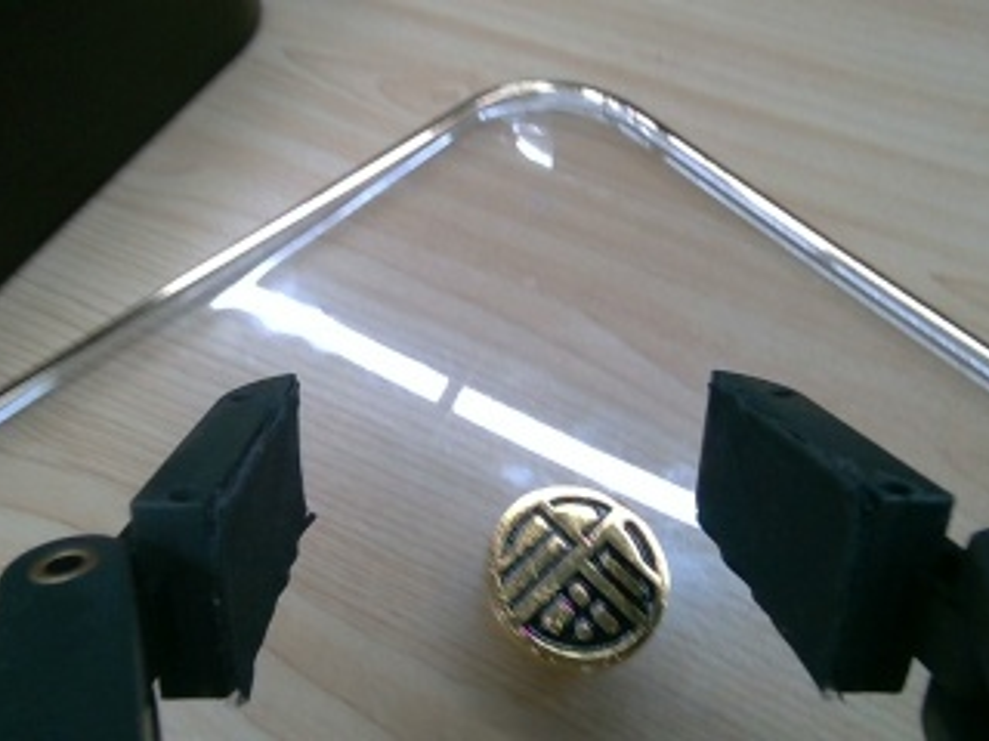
I need the width of the gold knob. Measure in millimeters.
33 millimetres.

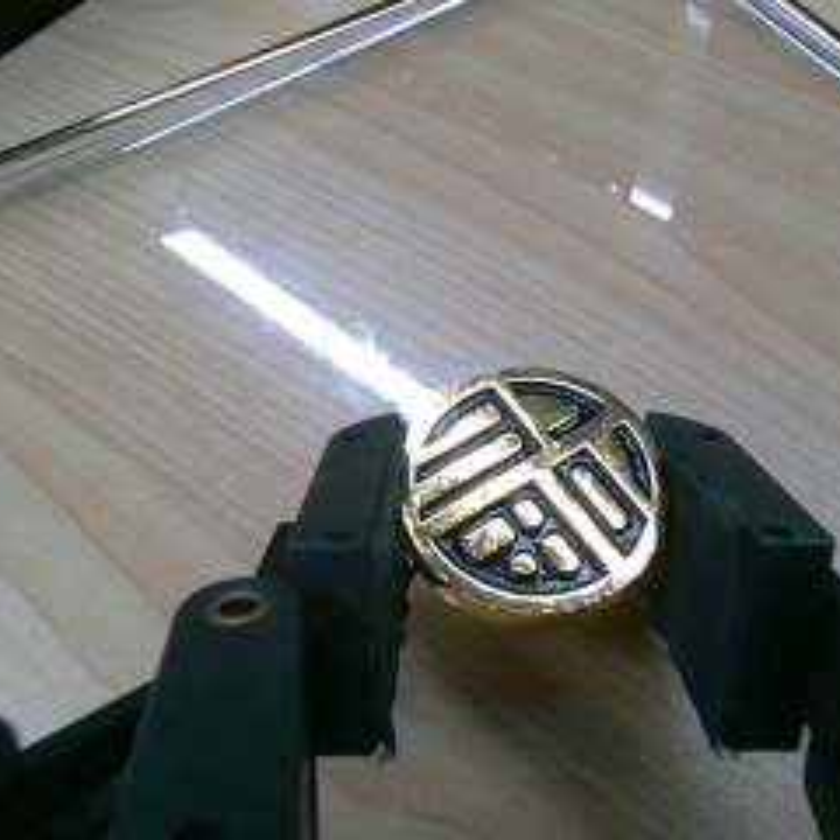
I need the width of the round gold-foil coin. Measure in millimeters.
27 millimetres.

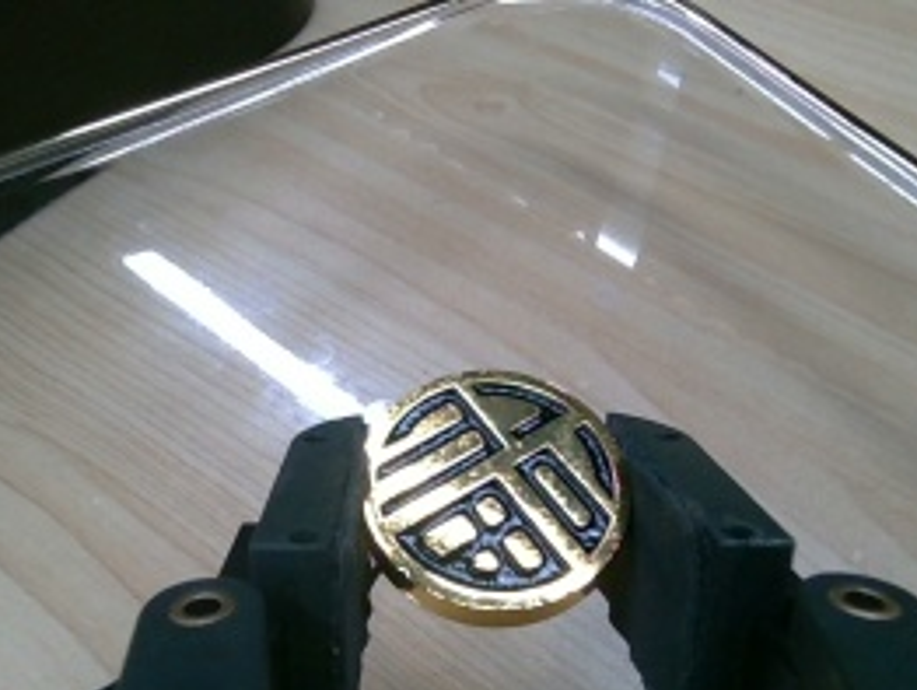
I need the width of the round gold coin. Measure in millimeters.
28 millimetres.

